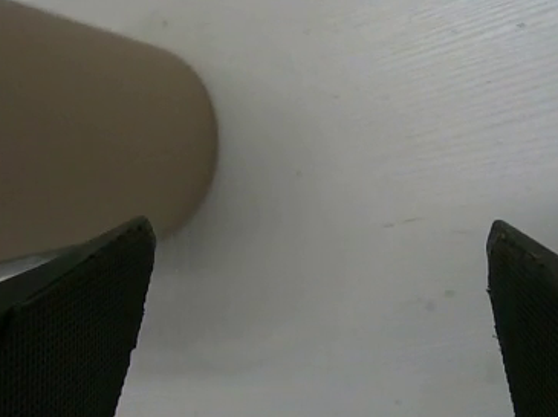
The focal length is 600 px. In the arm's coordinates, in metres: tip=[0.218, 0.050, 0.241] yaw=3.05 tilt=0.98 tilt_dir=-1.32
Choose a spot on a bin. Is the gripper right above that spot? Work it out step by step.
Bin: pixel (8, 147)
Going straight down, the gripper lands at: (507, 195)
Offset right in the image ≈ -0.217 m
Offset up in the image ≈ 0.024 m
Image right, in the arm's axes = (cos(yaw), sin(yaw)) = (cos(3.05), sin(3.05)) = (-0.996, 0.091)
Image up, in the arm's axes = (-sin(yaw), cos(yaw)) = (-0.091, -0.996)
Move = offset right × image right + offset up × image up = -0.217 × (-0.996, 0.091) + 0.024 × (-0.091, -0.996) = (0.214, -0.044) m
Target = tip + move = (0.218, 0.050) + (0.214, -0.044) = (0.432, 0.006) m
Length of the move = √(0.214² + (-0.044)²) = 0.218 m
Lined up (within 0.02 m)? 0.218 ≥ 0.02, so no
